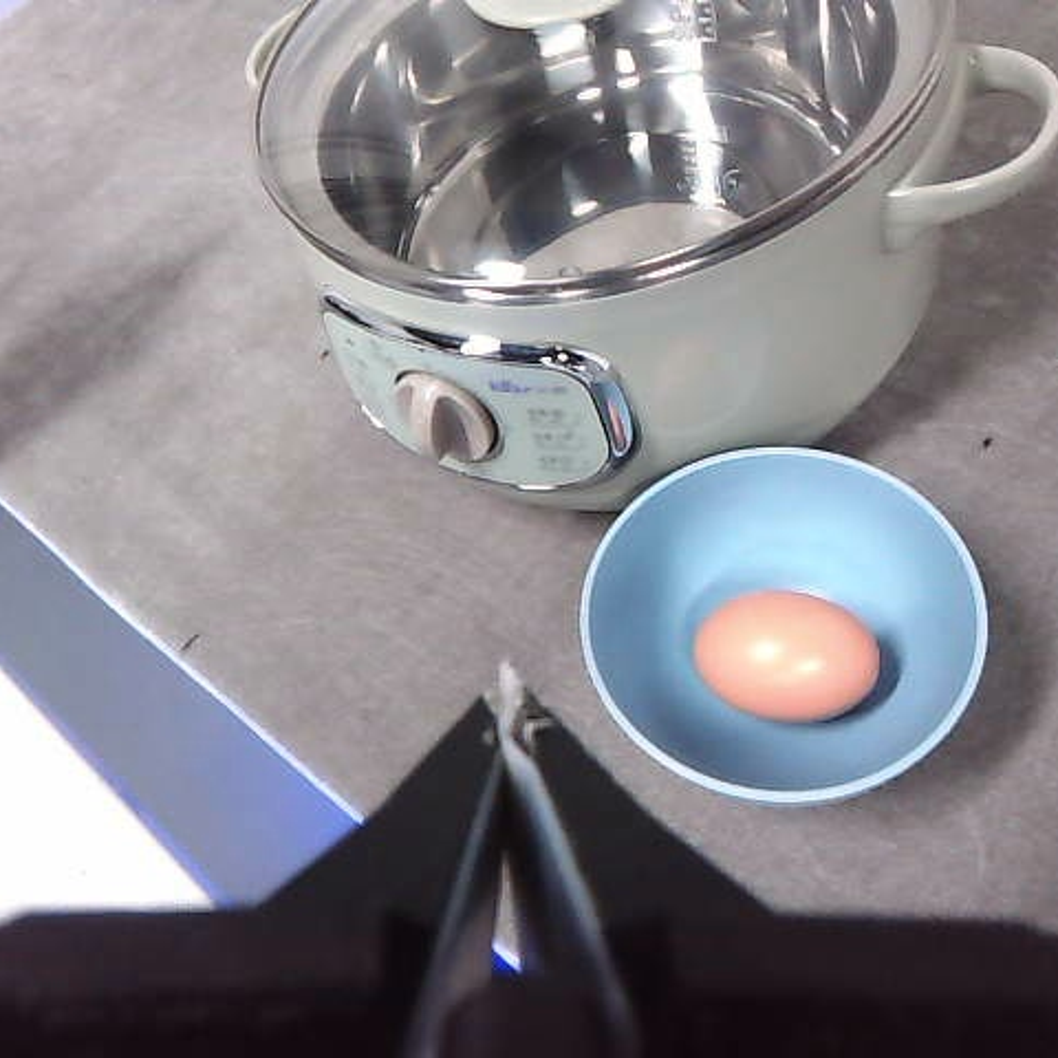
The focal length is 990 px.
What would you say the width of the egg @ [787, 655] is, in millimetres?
My estimate is 60 mm.
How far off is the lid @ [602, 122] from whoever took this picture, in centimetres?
Looks like 44.9 cm.
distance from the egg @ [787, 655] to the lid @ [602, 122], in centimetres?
I get 26.3 cm.
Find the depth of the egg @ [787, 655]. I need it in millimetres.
The depth is 320 mm.
